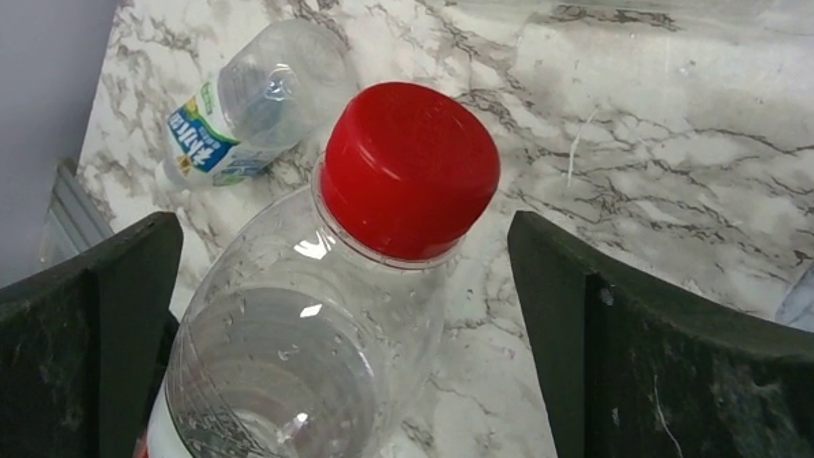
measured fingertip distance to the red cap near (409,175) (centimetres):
5.0
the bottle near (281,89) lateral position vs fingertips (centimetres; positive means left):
4.4
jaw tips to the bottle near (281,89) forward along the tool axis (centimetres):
17.7
